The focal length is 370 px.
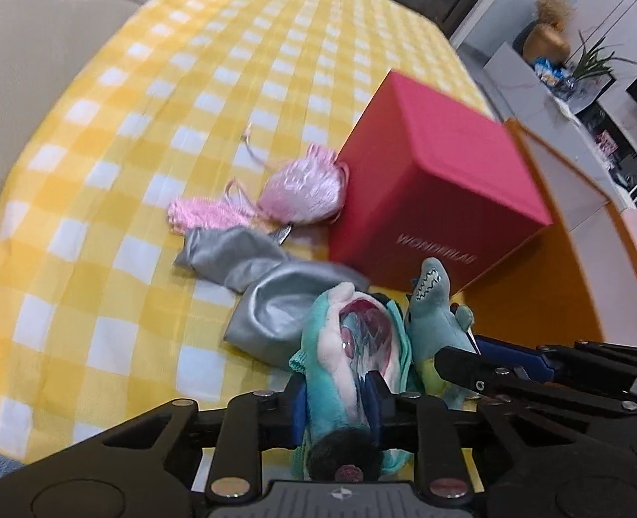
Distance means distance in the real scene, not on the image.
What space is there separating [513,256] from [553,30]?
2.538 meters

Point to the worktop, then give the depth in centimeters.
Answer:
(115, 157), 25.0 centimeters

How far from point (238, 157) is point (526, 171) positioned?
227 mm

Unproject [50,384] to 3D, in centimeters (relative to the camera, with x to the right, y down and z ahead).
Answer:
(-14.6, 6.3, 15.3)

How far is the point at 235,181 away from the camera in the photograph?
11.08 inches

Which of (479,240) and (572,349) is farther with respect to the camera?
(479,240)

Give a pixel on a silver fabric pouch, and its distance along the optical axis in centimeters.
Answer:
(260, 282), 20.9 centimeters

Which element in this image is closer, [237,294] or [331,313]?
[331,313]

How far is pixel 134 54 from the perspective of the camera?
32.3cm

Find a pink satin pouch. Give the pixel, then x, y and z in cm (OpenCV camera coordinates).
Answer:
(302, 192), at (-1.1, -4.6, 25.4)

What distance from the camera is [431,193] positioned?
0.643ft

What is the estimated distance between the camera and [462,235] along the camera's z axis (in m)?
0.226

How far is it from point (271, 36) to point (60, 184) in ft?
1.176

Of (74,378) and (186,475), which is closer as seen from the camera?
(186,475)

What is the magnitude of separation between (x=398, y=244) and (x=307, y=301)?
0.068 m

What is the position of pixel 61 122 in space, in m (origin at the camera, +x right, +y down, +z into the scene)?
(-0.217, -0.120, 0.245)

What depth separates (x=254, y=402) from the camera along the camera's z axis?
0.094 metres

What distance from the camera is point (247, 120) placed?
32.9 centimetres

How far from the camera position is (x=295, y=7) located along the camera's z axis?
0.547 m

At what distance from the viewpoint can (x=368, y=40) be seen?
56.8cm
